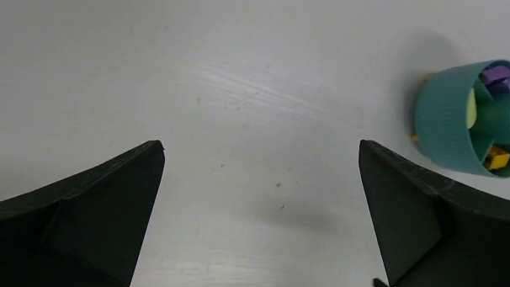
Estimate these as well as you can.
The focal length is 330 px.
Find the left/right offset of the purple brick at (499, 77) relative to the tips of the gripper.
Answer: 27.1cm to the right
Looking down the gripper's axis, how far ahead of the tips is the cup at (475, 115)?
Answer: 16.6cm
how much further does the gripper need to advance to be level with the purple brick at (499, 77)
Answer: 18.8cm
